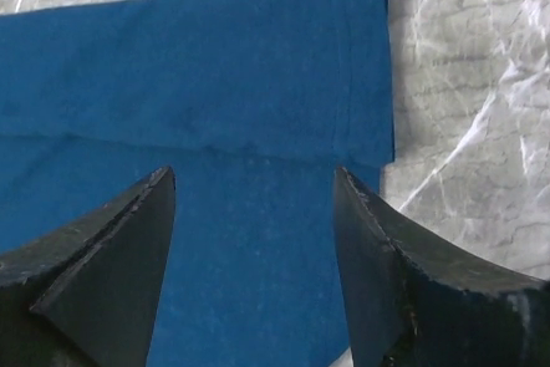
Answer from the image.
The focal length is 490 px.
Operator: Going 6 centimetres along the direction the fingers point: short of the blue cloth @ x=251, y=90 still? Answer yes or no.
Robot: yes
